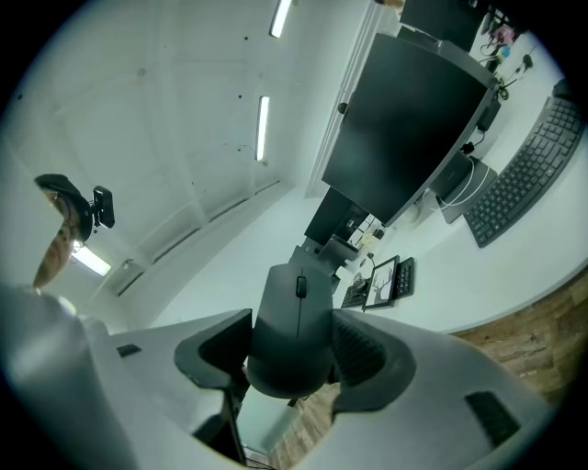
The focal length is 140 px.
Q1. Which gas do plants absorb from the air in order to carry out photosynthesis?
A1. Plants absorb carbon dioxide for photosynthesis.

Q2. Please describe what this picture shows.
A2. A gripper holds a dark computer mouse in a bright office, with monitors and keyboards on a white desk nearby.

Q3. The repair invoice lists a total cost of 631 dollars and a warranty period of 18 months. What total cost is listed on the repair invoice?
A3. The total cost listed is 631 dollars.

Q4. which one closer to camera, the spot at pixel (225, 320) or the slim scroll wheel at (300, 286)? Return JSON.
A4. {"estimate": "spot at pixel (225, 320)"}

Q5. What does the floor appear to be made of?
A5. Wood or wood-look planks.

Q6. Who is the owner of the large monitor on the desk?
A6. The photo does not allow me to tell who owns the monitor.

